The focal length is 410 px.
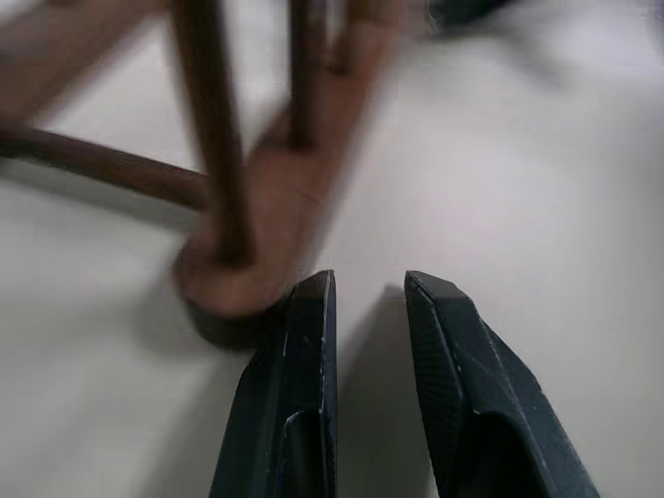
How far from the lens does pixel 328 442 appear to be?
0.063 metres

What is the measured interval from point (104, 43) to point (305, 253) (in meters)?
0.109

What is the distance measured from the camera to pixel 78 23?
0.137m

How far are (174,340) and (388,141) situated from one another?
0.290 ft

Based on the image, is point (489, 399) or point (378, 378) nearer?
point (489, 399)

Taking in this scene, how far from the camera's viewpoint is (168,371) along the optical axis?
3.39 inches

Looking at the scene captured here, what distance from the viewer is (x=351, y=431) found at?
8.1cm

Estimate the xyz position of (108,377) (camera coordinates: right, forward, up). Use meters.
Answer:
(-0.046, 0.083, -0.026)

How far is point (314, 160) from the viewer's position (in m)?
0.105

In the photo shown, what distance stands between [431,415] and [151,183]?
8.4 cm

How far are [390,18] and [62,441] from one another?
15.9 centimetres

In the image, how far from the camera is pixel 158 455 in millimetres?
76

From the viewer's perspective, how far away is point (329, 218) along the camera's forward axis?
4.47 inches

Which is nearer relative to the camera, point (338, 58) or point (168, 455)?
point (168, 455)

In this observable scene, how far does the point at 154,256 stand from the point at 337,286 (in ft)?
0.150

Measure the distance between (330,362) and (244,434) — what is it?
21 millimetres

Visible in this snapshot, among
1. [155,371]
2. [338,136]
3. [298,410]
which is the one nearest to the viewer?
[298,410]

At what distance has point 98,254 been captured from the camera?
0.325 ft

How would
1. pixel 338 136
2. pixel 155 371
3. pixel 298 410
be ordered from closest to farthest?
pixel 298 410, pixel 155 371, pixel 338 136

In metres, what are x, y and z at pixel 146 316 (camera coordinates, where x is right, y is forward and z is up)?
(-0.042, 0.092, -0.015)

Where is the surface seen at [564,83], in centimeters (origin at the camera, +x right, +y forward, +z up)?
(9.2, 16.0, 6.6)

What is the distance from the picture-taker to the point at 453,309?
7.7cm

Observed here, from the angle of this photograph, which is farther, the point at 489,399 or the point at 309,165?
the point at 309,165
